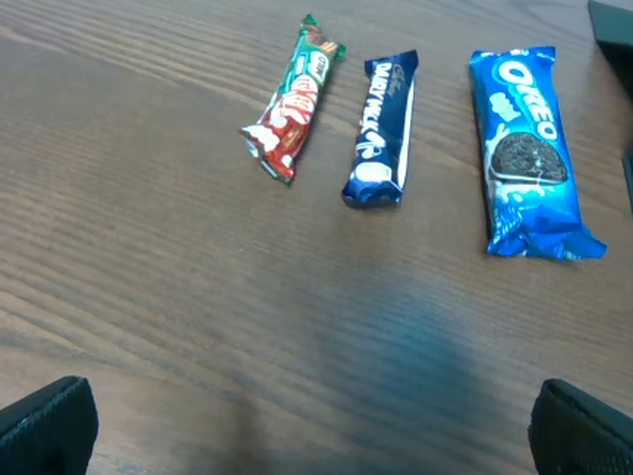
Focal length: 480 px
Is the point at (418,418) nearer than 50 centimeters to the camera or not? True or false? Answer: True
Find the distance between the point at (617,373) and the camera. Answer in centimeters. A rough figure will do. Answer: 23 centimeters
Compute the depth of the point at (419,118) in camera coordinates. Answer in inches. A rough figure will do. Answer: 13 inches
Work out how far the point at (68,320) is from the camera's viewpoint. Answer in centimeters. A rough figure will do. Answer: 21 centimeters
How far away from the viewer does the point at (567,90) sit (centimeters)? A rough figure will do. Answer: 38 centimeters
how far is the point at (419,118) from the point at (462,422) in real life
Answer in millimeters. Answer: 203 millimeters
